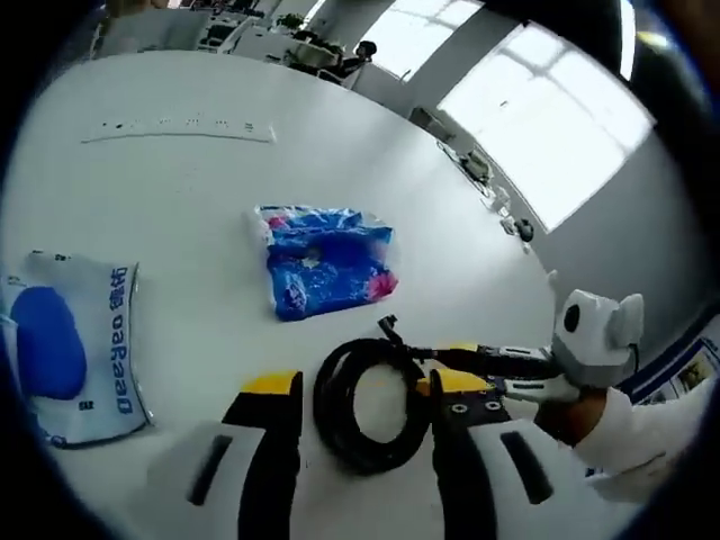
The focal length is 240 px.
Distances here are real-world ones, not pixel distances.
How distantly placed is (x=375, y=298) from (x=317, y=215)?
0.10 meters

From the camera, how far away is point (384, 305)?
235mm

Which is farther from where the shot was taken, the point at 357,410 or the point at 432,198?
the point at 432,198

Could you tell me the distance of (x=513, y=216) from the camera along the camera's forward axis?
180.1 centimetres

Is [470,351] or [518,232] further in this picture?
[518,232]

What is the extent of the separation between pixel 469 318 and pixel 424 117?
6.791 ft

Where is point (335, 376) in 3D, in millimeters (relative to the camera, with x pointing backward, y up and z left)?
(-153, -76, 22)

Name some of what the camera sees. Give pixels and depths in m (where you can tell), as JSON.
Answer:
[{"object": "long white strip", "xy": [180, 131]}, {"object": "black coiled cable", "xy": [329, 405]}, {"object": "white table", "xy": [203, 203], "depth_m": 0.169}, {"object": "blue printed packet", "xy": [326, 261], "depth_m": 0.208}]

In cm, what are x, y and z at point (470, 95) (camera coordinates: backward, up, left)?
(-185.0, 182.7, -110.5)

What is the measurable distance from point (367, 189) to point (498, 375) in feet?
0.98

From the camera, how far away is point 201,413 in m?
0.09

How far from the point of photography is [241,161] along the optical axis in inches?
8.81

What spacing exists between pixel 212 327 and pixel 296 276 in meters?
0.08

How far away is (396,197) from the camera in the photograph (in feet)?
1.28

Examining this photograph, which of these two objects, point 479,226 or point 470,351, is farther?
point 479,226

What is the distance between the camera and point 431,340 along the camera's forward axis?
0.25 metres

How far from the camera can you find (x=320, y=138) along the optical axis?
14.06 inches

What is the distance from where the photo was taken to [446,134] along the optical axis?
6.599 feet
